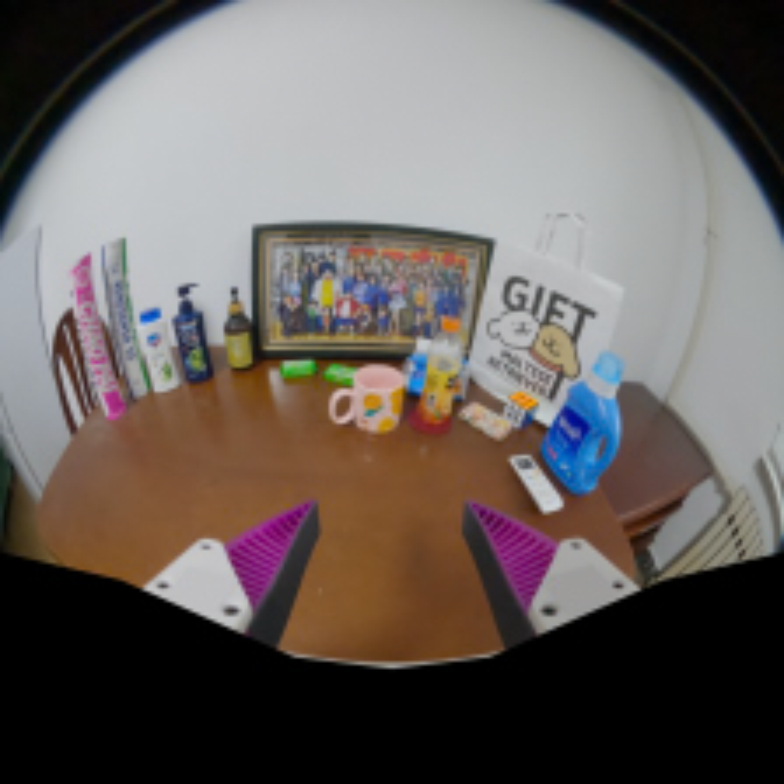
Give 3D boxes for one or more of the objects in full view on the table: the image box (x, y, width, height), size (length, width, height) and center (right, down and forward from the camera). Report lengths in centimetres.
- white remote control: [511, 455, 53, 59]; [13.3, 5.3, 2.3]; [24.9, 16.2, 47.3] cm

